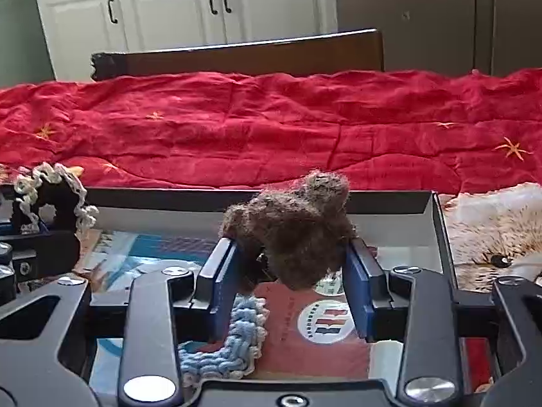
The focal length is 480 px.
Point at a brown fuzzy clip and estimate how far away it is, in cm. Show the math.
Location: (300, 226)
Opposite edges: (276, 190), (314, 285)
Apparent size = √((314 - 276)² + (285 - 190)²) = 102 px
Actual size ≈ 3.0 cm
Depth = focal length · actual size / apparent size = 480 · 3.0 / 102 = 14.1 cm
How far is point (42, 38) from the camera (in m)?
2.106
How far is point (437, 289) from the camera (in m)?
0.087
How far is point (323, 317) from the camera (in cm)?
23.5
